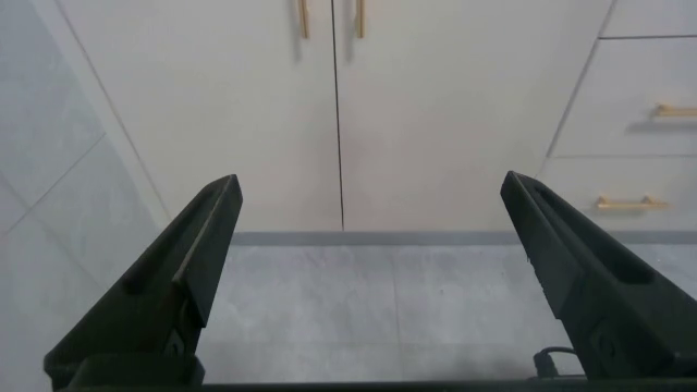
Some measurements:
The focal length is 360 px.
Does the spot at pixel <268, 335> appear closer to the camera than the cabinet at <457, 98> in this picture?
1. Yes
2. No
2

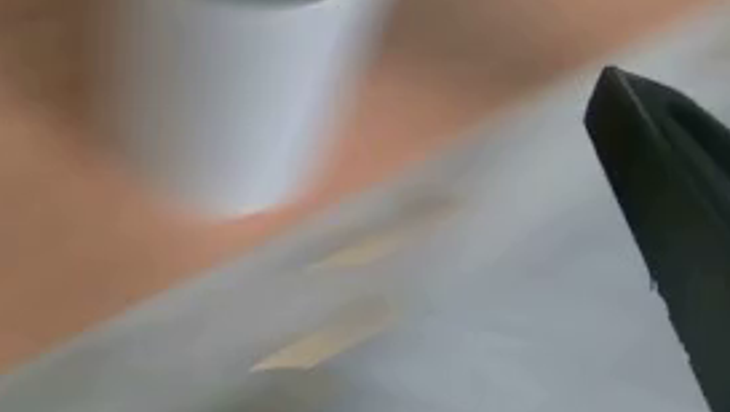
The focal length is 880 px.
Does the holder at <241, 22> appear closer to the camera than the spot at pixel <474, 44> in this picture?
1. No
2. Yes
2

